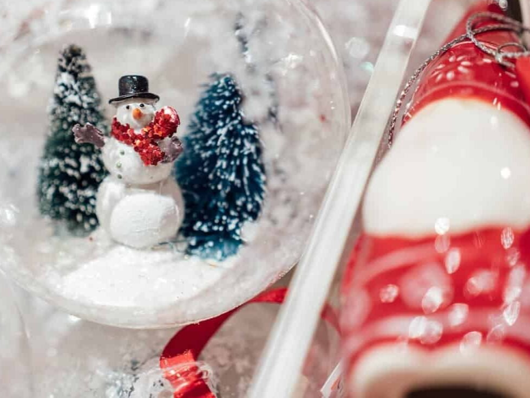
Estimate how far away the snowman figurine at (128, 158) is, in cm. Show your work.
Opposite edges: (120, 77), (167, 242)
Actual size ≈ 3.4 cm
Size in the image = √((167 - 120)² + (242 - 77)²) = 172 px
Focal length ≈ 1550 px
Distance from the camera = focal length · actual size / size in the image = 1550 · 3.4 / 172 = 30.6 cm
